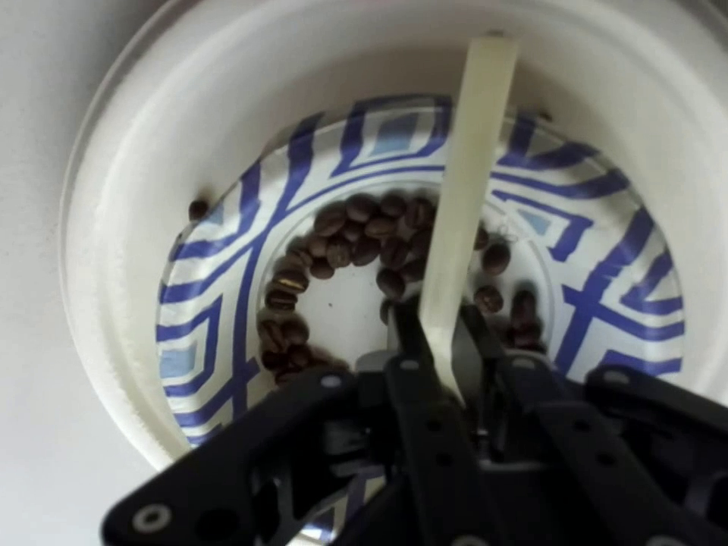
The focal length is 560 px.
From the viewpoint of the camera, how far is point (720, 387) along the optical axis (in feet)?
0.582

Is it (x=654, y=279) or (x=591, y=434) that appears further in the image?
(x=654, y=279)

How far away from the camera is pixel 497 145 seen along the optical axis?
0.144 meters

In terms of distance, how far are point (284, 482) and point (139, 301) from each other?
84mm

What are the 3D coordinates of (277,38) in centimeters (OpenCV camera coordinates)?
(-2.3, -6.1, 14.5)

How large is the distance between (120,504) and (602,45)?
0.488 feet

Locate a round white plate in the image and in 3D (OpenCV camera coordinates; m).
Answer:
(121, 318), at (-0.071, 0.013, 0.159)

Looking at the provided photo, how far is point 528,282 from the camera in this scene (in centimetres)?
17.4

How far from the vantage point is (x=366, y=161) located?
0.480 feet

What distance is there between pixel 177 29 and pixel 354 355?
0.369ft

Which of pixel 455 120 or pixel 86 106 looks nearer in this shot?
pixel 455 120

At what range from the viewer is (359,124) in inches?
5.50

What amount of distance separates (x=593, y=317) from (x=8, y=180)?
18.8cm

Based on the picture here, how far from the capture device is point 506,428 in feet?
0.409

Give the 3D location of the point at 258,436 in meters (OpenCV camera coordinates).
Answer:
(-0.019, 0.030, 0.101)

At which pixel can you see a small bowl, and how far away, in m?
[607,250], 0.155 m

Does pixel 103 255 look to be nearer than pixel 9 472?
Yes

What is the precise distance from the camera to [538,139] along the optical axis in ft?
0.473

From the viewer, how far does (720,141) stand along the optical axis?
0.149 meters
